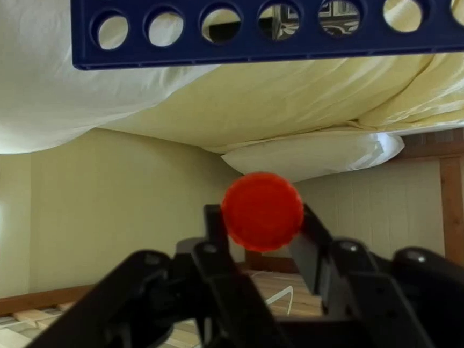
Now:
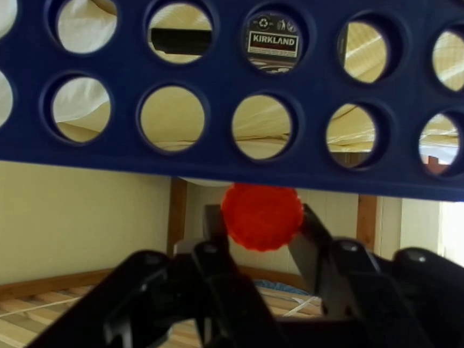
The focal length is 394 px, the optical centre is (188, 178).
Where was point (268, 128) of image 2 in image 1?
[331, 115]
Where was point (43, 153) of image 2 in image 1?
[146, 55]
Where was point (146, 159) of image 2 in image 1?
[206, 49]
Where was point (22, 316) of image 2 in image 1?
hidden
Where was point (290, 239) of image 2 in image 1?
on the gripper
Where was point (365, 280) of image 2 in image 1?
on the gripper
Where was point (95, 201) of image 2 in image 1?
[174, 206]
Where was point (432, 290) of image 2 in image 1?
on the gripper
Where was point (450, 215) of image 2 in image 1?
out of view
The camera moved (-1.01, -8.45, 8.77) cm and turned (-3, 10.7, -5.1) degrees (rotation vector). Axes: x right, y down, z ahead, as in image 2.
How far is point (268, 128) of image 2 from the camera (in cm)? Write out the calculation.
In image 1: (331, 115)
Lens distortion: small
With the camera's turn undone = (331, 115) rotated by (3, -10.7, 5.1) degrees = (259, 107)
Disparity in y = 107 - 128 = -21 px
Pixels from centre = 107 - 178 = -71 px
Depth = (focal length * move down - pixels from centre * move ahead) / disparity = (394 * (-8.45) - (-71) * 8.77) / (-21) = (-3329.3 - (-622.67)) / (-21) = -2706.63 / (-21) = 128.9 cm
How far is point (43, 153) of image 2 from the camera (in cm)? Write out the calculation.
In image 1: (146, 55)
Lens distortion: small
With the camera's turn undone = (146, 55) rotated by (3, -10.7, 5.1) degrees = (81, 20)
Disparity in y = 20 - 153 = -133 px
Pixels from centre = 20 - 178 = -158 px
Depth = (focal length * move down - pixels from centre * move ahead) / disparity = (394 * (-8.45) - (-158) * 8.77) / (-133) = (-3329.3 - (-1385.66)) / (-133) = -1943.64 / (-133) = 14.6 cm
